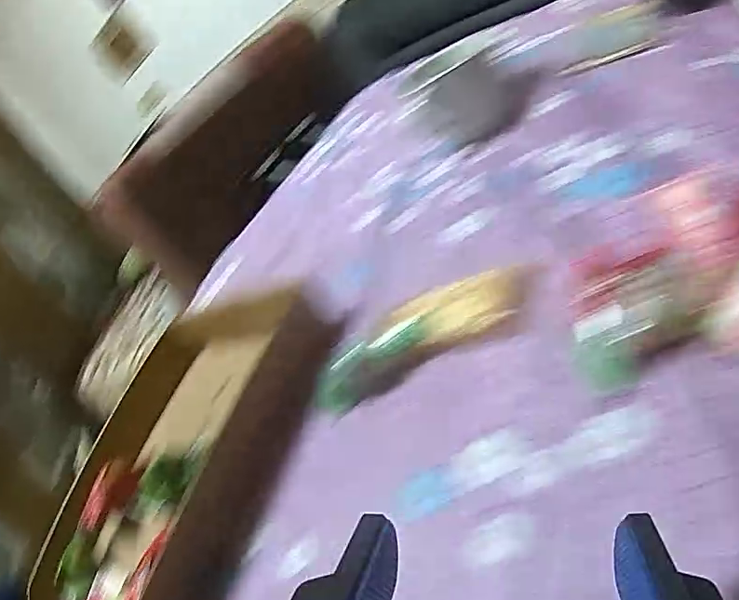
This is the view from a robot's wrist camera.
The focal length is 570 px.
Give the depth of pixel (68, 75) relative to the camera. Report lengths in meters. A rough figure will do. Roughly 2.62 meters from the viewpoint.
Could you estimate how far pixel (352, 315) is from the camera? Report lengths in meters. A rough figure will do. I'd estimate 0.36 meters.
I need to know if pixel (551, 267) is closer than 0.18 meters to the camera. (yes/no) no
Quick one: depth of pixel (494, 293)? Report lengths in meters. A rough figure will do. The camera is 0.26 meters from pixel (494, 293).
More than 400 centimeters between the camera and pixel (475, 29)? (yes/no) no
